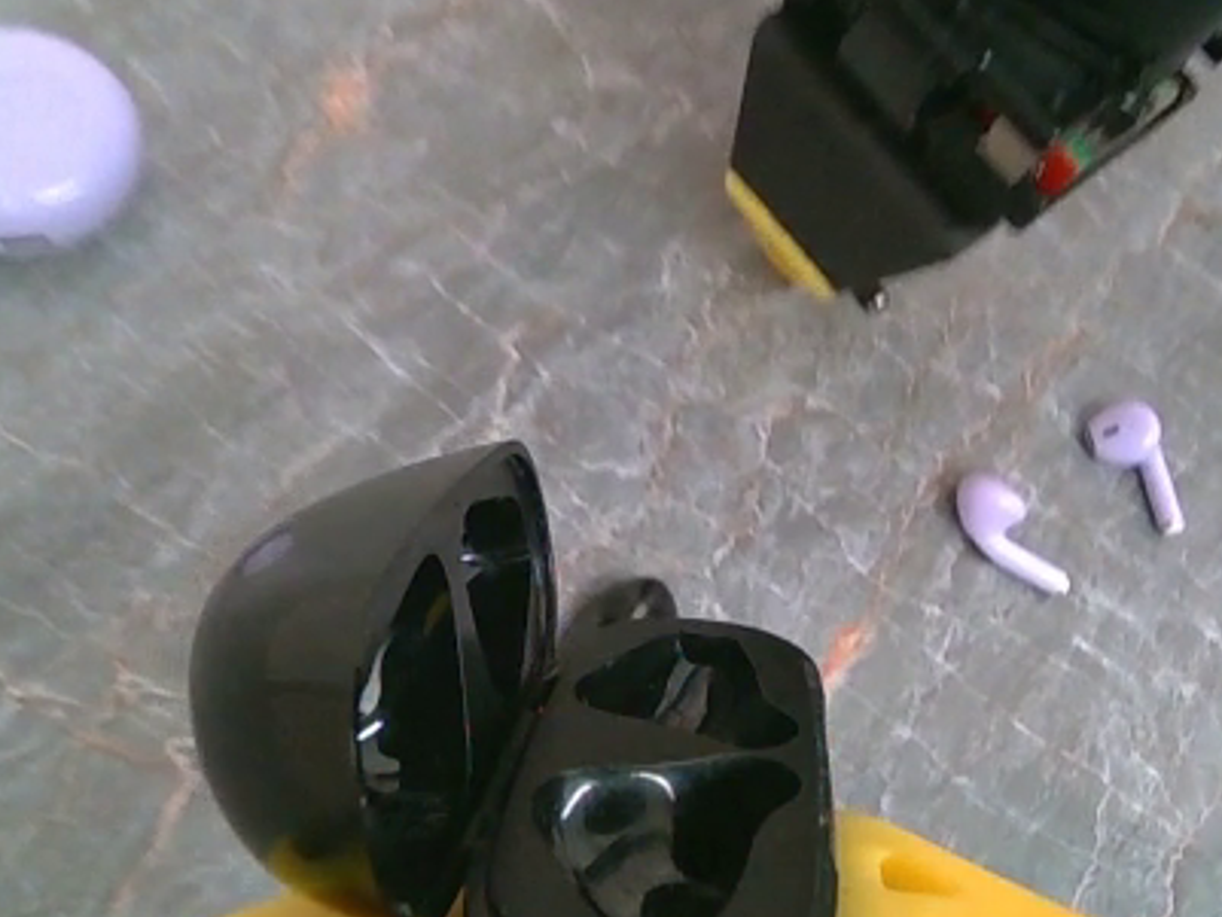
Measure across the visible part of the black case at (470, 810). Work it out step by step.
Physical span ≈ 3.5 cm
Edges: (227, 810), (830, 810)
Span in the image = 830 - 227 = 603 px
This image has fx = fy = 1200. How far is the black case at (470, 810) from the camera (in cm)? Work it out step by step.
Depth = focal length · physical span / span in the image = 1200 · 3.5 / 603 = 7.0 cm
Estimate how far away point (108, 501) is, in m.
0.223
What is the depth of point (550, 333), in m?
0.265
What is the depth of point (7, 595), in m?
0.212
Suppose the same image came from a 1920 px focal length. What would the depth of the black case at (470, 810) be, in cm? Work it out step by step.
Depth = focal length · physical span / span in the image = 1920 · 3.5 / 603 = 11.1 cm
